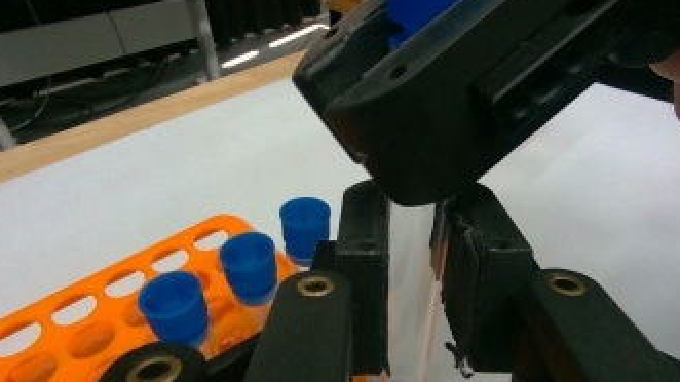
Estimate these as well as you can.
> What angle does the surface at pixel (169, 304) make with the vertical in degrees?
86 degrees
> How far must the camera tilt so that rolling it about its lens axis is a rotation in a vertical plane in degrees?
37 degrees
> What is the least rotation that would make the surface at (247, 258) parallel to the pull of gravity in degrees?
85 degrees
